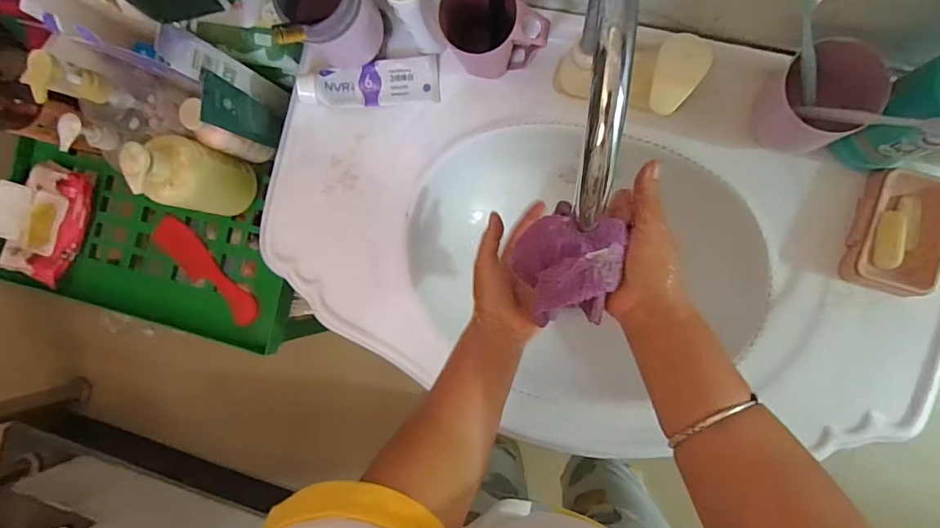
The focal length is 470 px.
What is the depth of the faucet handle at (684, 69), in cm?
44.8
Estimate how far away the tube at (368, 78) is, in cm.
57.0
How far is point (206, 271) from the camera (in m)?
0.721
